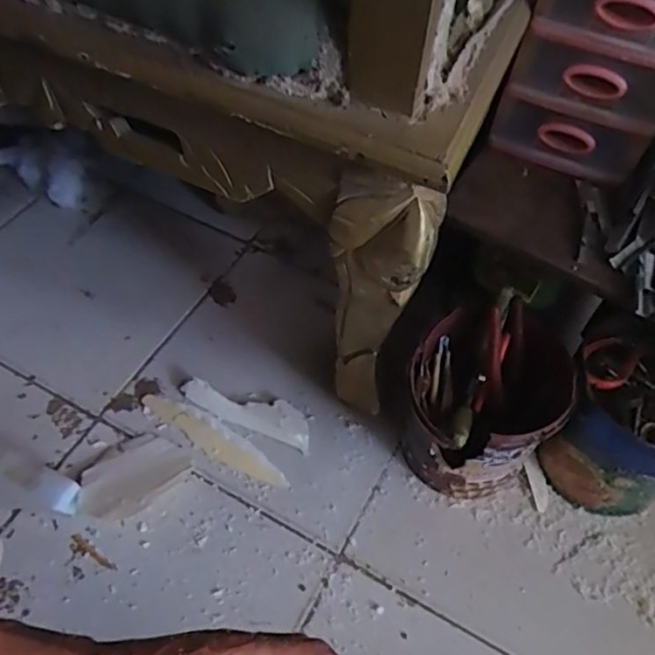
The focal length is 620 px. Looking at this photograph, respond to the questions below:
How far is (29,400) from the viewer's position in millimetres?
673

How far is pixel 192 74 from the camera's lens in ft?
1.374

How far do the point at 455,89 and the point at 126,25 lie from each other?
0.223 metres

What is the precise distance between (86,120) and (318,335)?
0.386 metres

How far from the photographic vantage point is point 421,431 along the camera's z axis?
63.5 centimetres

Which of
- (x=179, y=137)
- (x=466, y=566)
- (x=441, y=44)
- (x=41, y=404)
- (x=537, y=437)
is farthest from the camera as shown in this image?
(x=41, y=404)

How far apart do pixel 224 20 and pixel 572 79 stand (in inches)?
11.58

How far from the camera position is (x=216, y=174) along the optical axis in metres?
0.472

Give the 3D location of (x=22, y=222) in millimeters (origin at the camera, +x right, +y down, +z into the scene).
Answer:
(-391, -135, 799)

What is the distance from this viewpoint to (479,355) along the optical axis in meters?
0.608

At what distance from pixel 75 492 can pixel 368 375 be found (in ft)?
0.998

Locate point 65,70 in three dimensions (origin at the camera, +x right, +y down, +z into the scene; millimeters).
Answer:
(-189, -185, 448)

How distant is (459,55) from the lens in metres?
0.415

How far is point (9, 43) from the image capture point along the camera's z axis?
1.476ft

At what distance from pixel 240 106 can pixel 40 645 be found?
32.8cm

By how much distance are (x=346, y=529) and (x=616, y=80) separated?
46.8 cm

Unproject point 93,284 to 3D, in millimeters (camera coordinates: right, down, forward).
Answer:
(-287, -53, 763)

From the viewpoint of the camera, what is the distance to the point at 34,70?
0.463m

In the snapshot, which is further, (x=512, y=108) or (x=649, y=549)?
(x=649, y=549)

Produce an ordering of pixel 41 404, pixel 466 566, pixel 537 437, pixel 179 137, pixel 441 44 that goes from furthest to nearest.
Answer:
pixel 41 404 → pixel 466 566 → pixel 537 437 → pixel 179 137 → pixel 441 44

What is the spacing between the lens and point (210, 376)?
0.690 meters

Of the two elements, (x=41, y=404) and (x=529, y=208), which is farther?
(x=41, y=404)

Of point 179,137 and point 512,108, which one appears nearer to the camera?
point 179,137
